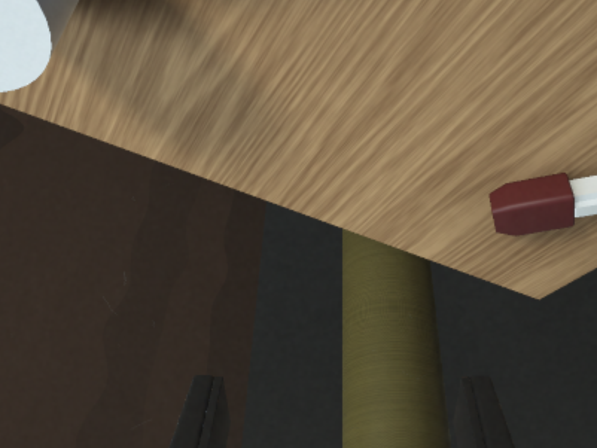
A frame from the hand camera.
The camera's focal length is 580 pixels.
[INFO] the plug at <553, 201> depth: 175mm
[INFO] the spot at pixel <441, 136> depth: 170mm
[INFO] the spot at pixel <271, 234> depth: 1663mm
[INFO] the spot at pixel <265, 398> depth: 2717mm
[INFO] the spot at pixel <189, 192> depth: 629mm
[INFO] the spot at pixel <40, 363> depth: 473mm
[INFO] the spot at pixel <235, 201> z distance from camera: 653mm
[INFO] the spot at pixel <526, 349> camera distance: 2207mm
